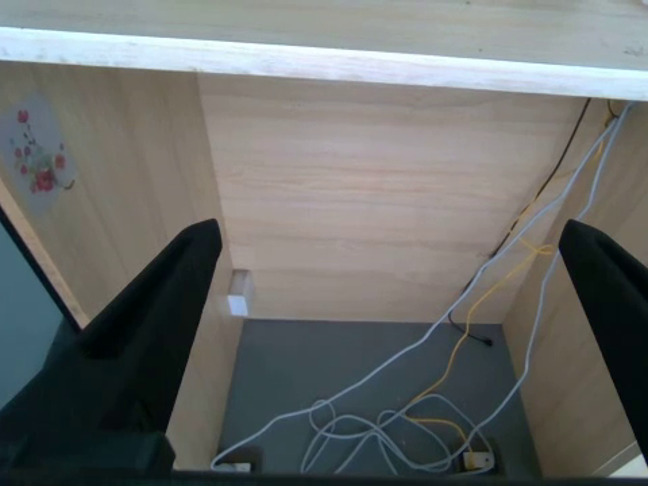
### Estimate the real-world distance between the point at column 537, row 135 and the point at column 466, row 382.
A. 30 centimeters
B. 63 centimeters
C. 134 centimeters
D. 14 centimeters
B

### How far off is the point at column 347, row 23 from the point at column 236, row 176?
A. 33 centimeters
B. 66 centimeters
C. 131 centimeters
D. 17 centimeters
B

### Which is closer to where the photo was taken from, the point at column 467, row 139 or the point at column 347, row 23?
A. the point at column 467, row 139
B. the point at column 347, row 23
B

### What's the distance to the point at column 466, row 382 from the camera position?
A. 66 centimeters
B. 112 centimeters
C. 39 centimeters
B

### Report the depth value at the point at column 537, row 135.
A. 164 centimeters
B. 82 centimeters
B

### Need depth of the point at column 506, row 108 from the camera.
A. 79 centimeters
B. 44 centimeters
A

